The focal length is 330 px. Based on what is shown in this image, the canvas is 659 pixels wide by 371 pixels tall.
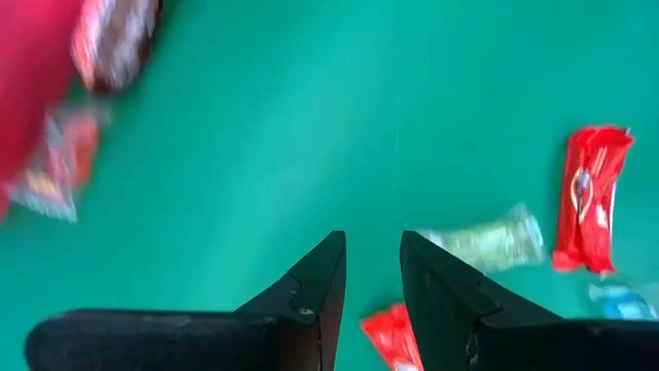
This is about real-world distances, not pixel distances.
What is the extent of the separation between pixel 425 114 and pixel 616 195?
13.4 centimetres

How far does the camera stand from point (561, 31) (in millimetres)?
223

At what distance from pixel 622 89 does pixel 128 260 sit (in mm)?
342

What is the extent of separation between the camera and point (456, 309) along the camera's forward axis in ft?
0.204

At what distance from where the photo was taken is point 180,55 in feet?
0.723

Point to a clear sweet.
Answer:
(493, 239)

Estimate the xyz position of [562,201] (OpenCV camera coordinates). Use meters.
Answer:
(0.145, 0.008, 0.208)

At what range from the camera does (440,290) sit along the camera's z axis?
7.0 centimetres

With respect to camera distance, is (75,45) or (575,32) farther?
(575,32)

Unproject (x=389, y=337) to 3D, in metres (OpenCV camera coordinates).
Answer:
(0.034, 0.088, 0.196)

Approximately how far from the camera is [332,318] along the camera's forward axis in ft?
0.249

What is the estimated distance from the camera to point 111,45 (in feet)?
0.650

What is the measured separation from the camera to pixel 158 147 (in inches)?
8.49

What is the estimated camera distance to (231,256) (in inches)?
8.31

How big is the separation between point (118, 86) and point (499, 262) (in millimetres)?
260

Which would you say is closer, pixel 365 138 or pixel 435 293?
pixel 435 293

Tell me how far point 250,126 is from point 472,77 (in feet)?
0.491

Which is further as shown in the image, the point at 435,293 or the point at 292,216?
the point at 292,216
